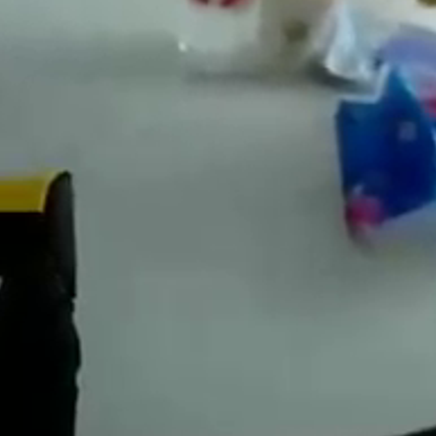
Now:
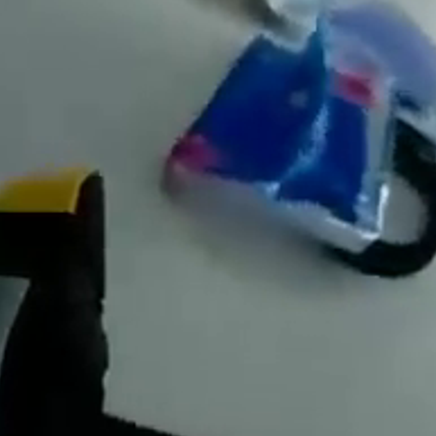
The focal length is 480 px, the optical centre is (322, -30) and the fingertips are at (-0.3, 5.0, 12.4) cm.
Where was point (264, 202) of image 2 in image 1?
out of view
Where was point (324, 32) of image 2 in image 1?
[397, 72]
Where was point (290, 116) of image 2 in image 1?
[413, 147]
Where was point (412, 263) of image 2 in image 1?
out of view
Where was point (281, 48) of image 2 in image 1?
[362, 102]
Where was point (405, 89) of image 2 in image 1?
out of view
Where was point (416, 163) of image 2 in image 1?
out of view
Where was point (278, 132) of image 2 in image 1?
[412, 163]
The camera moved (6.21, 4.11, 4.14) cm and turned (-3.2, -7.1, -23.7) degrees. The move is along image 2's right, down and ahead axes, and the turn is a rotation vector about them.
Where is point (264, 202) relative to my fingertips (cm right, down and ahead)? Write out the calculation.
Same point in image 1: out of view, so can't triangulate
Depth by eye: about 19.8 cm
Right of the camera: about -2.6 cm
Down from the camera: about 10.5 cm
Offset = (right, down, depth) - fingertips = (-2.6, 10.5, 19.8) - (-0.3, 5.0, 12.4) = (-2.3, 5.5, 7.4) cm
If I closed now, would that point be between the fingertips? no
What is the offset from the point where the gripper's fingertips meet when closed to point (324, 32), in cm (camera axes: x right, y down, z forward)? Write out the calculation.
Same point in image 1: (397, 72)
Lens distortion: small
Corrected for the turn = (397, 72) rotated by (3.2, 7.1, 23.7) degrees = (414, 81)
Disparity in x = 414 - 324 = 90 px
Pixels from centre = 414 - 322 = 92 px
Depth = (focal length * move right - pixels from centre * move ahead) / disparity = (480 * 6.21 - 92 * 4.14) / 90 = (2980.8 - 380.88) / 90 = 2599.92 / 90 = 28.9 cm
Right of the camera = (x - centre x) * depth / focal length = (324 - 322) * 28.9 / 480 = 0.1 cm
Down from the camera = (y - centre y) * depth / focal length = (32 - (-30)) * 28.9 / 480 = 3.7 cm
Offset = (right, down, depth) - fingertips = (0.1, 3.7, 28.9) - (-0.3, 5.0, 12.4) = (0.4, -1.3, 16.5) cm
If I closed now, would that point be between the fingertips? no
